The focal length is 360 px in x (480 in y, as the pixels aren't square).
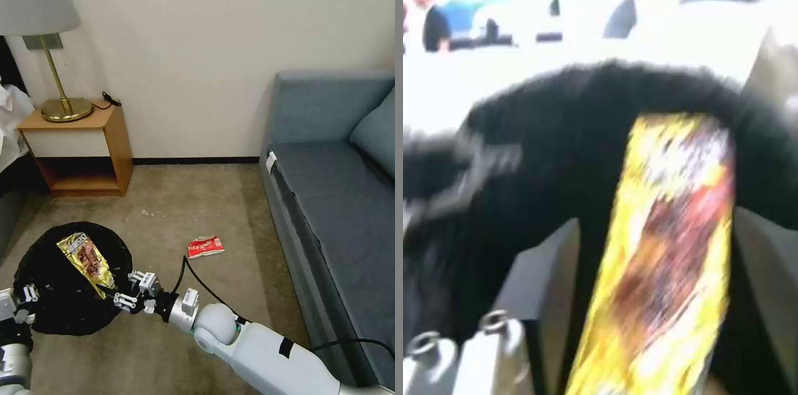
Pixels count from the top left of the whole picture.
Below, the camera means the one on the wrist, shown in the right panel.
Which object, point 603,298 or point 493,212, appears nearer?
point 603,298

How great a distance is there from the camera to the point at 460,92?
674 mm

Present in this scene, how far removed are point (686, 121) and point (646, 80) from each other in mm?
41

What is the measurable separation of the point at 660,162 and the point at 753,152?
2.49 inches

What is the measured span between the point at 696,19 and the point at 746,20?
0.145m

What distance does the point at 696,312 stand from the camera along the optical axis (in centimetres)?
18.8

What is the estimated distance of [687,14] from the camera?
0.876 m

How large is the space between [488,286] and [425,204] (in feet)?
0.211

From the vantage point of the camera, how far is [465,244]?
246 mm

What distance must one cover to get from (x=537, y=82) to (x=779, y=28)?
0.952 meters

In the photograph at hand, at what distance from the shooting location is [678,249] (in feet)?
0.693

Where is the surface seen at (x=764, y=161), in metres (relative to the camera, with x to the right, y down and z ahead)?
(0.108, -0.018, 0.224)

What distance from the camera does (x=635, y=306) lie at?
0.196m

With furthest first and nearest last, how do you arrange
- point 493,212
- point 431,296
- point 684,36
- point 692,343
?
point 684,36 > point 493,212 > point 431,296 > point 692,343

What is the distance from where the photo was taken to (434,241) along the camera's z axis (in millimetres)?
232

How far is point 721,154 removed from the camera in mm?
236

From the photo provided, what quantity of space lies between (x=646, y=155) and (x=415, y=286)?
15.9cm

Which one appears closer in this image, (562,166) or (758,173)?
(758,173)

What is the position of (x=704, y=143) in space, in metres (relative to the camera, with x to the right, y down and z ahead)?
(0.073, -0.029, 0.245)

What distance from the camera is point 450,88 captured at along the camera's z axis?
2.190 ft

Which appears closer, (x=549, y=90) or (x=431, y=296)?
(x=431, y=296)

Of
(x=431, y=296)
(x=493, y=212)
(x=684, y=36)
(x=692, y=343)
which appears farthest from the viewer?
(x=684, y=36)

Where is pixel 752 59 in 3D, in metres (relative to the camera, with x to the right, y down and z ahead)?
(0.308, -0.210, 0.694)
